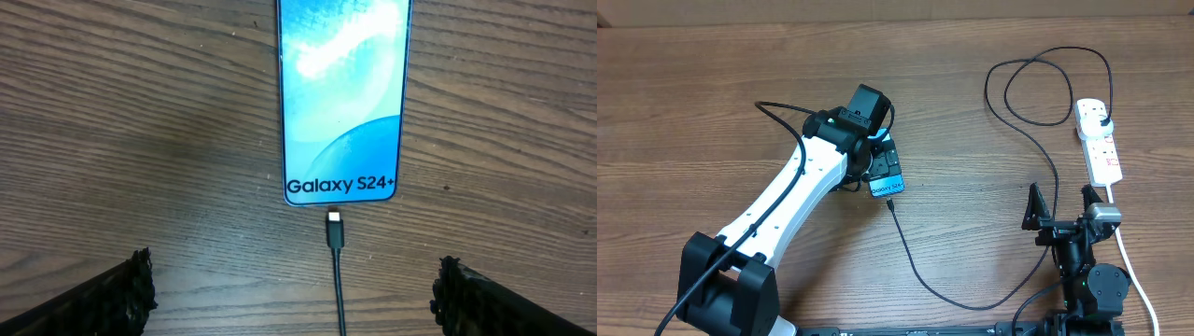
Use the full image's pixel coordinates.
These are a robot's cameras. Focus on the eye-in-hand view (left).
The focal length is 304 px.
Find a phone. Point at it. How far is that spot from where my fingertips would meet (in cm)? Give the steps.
Where the fingertips would meet: at (296, 275), depth ≈ 9.5 cm
Phone: at (344, 93), depth ≈ 18.1 cm
Ahead = object depth − fingertip depth = 18.1 − 9.5 = 8.6 cm
Right of the fingertips ≈ 2.8 cm
Down from the fingertips ≈ -7.8 cm
Total distance = √(ahead² + right² + down²) = √(8.6² + 2.8² + (-7.8)²) = 11.9 cm
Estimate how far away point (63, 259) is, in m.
0.20
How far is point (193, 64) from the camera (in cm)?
17.5
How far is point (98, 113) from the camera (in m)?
0.18
